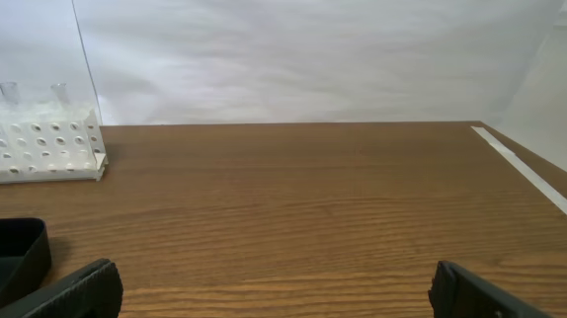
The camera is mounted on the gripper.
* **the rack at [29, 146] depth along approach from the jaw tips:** 0.29 meters
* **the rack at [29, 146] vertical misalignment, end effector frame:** Down: 0.08 meters
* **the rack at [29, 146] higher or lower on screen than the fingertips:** Higher
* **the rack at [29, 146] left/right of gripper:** Left
